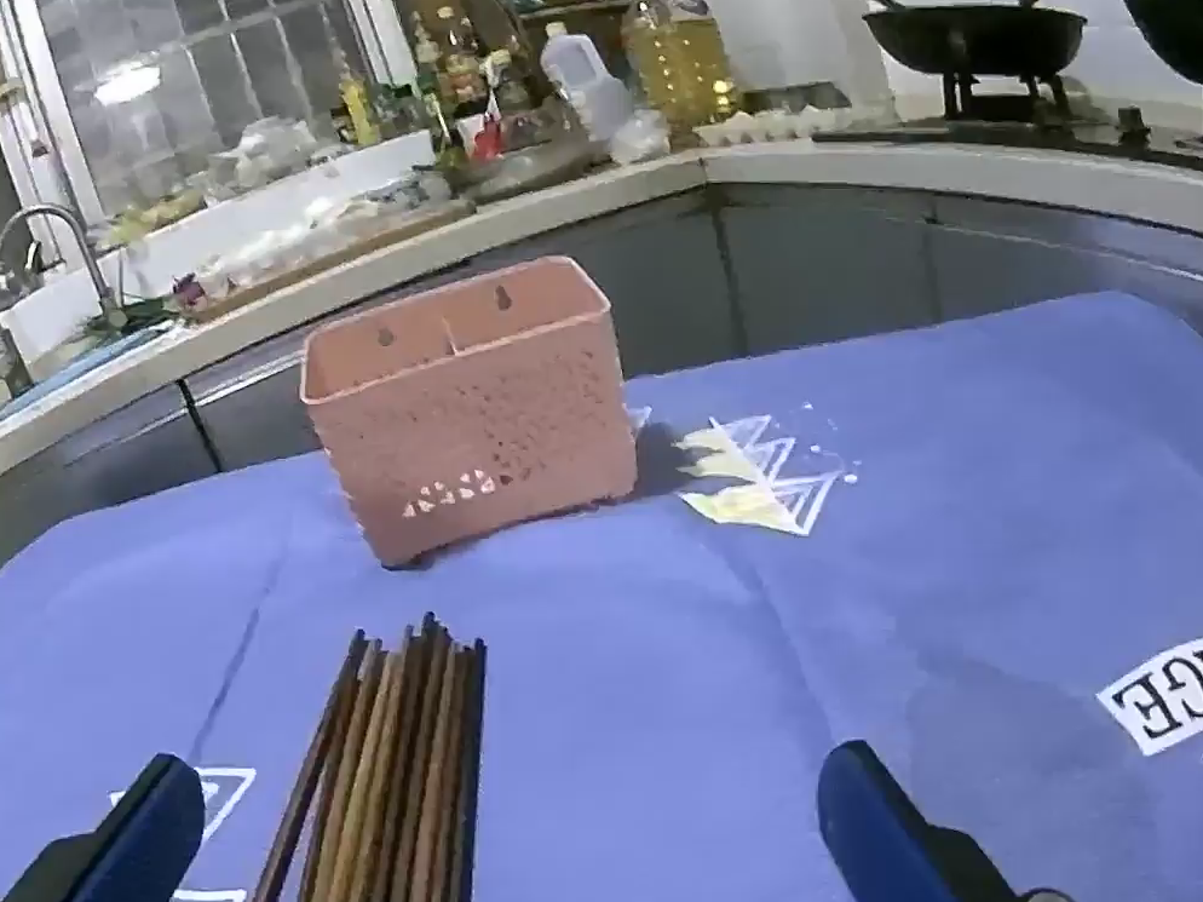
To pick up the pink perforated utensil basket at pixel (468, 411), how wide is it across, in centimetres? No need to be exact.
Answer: 16 cm.
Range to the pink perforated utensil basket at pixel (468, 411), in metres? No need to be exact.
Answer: 0.37 m.
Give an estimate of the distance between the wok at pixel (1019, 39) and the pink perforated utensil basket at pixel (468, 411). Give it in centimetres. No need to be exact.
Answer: 81 cm.
